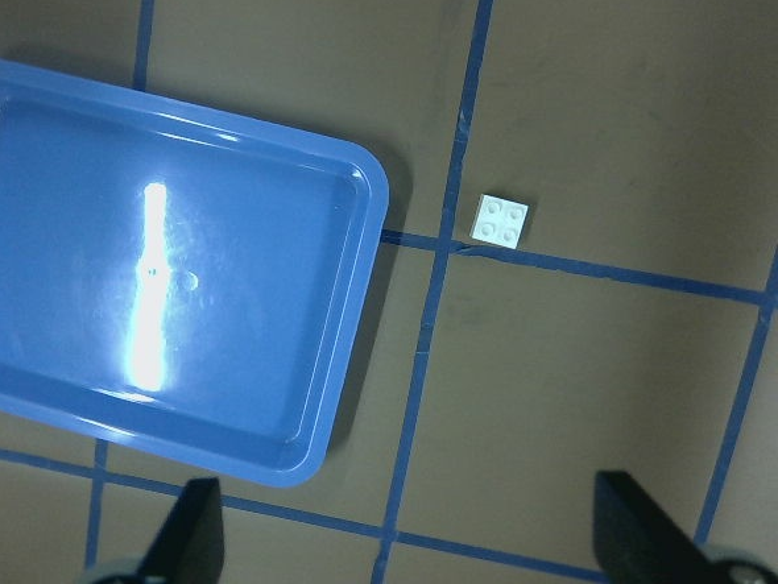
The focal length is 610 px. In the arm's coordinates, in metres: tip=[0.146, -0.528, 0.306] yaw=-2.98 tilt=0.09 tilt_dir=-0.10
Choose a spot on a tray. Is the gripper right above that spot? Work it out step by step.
Tray: pixel (154, 260)
Spot straight below the gripper: (413, 307)
Gap right in the image ≈ -0.200 m
Gap up in the image ≈ 0.039 m
Image right, in the arm's axes = (cos(yaw), sin(yaw)) = (cos(-2.98), sin(-2.98)) = (-0.987, -0.161)
Image up, in the arm's axes = (-sin(yaw), cos(yaw)) = (0.161, -0.987)
Move = gap right · image right + gap up · image up = -0.200 · (-0.987, -0.161) + 0.039 · (0.161, -0.987) = (0.204, -0.006) m
New position = tip + move = (0.146, -0.528) + (0.204, -0.006) = (0.350, -0.534) m
Length of the move = √(0.204² + (-0.006)²) = 0.204 m
Lined up (within 0.02 m)? 0.204 ≥ 0.02, so no
